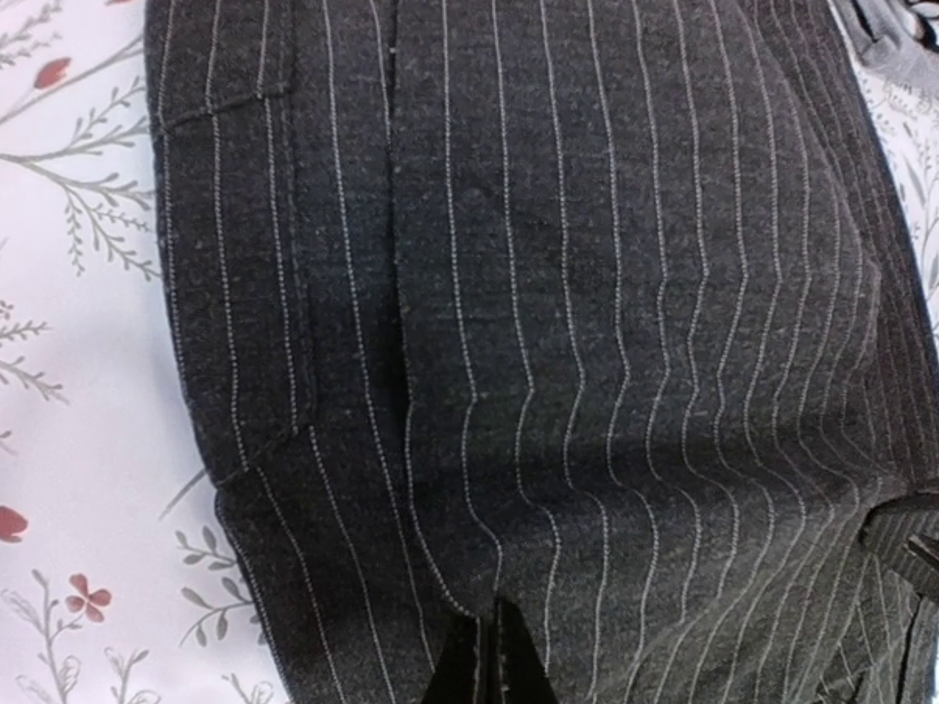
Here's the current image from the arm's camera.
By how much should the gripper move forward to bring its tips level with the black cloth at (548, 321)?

Approximately 4.1 centimeters.

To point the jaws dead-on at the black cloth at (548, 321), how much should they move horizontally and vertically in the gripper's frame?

1.2 centimeters right and 4.5 centimeters up.

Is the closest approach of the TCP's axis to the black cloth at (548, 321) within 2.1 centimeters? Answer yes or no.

No.

